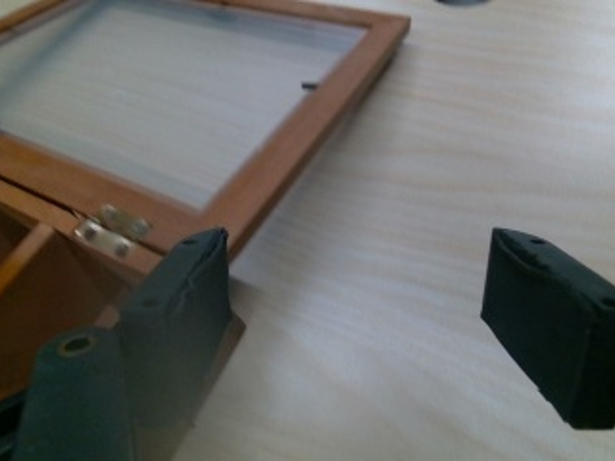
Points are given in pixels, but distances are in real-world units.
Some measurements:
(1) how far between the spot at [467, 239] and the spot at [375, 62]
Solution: 4.2 inches
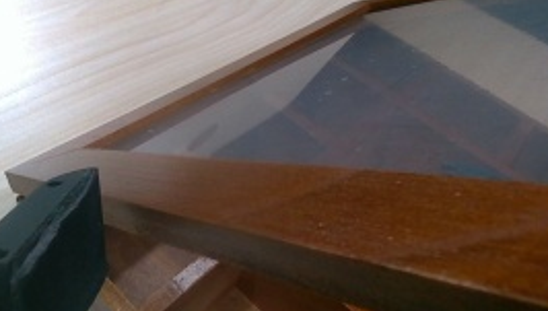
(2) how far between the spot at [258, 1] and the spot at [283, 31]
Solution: 2.0 inches
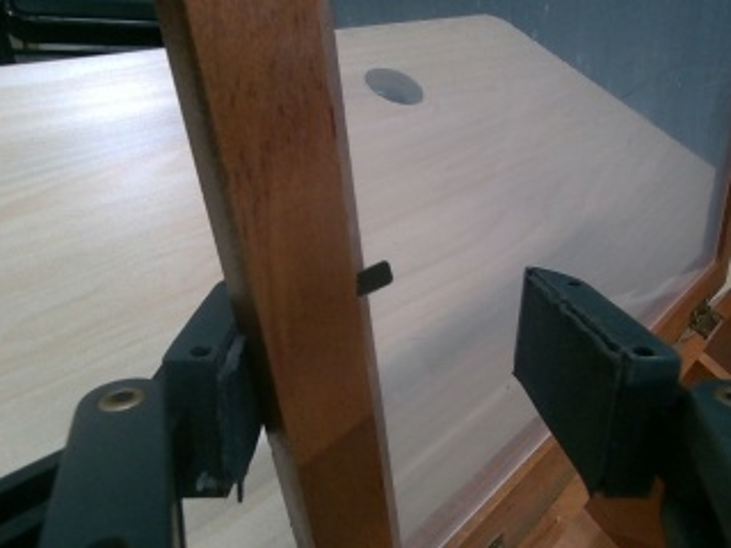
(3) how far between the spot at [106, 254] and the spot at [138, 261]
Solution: 0.6 inches
